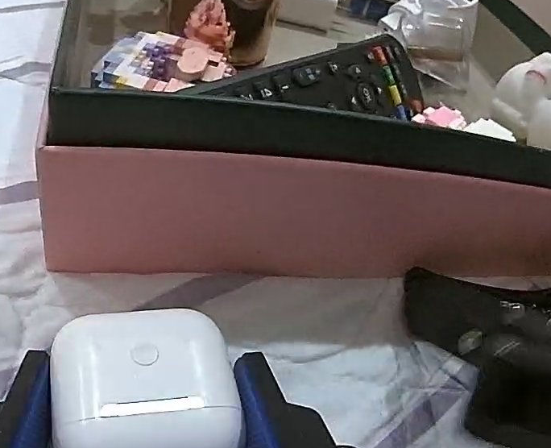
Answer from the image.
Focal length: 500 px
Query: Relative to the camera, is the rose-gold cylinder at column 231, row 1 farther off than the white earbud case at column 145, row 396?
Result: yes
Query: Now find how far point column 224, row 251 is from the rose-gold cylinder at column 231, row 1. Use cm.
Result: roughly 10.3cm
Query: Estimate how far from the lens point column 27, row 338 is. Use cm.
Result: roughly 11.0cm
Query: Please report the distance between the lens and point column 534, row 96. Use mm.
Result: roughly 237mm
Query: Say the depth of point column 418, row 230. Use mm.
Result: roughly 148mm
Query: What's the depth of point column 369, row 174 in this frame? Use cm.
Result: roughly 12.6cm
